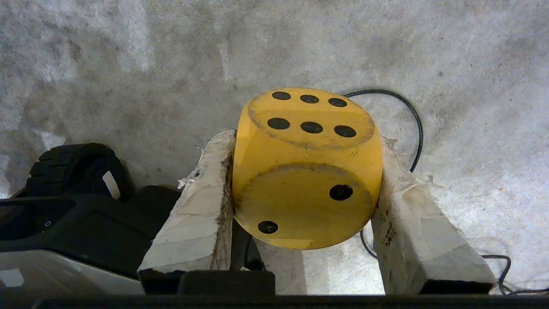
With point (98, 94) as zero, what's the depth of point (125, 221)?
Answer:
My estimate is -12.4 centimetres.
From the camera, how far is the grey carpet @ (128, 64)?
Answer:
Somewhere near 39.6 centimetres.
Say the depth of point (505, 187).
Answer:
Roughly 49.2 centimetres.
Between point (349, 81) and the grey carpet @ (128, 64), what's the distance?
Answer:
About 32.1 centimetres, straight-line.
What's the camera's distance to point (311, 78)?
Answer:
39.9 centimetres from the camera.
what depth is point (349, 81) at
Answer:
Estimated at 39.9 centimetres.
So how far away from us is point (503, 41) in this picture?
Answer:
37.0 centimetres.
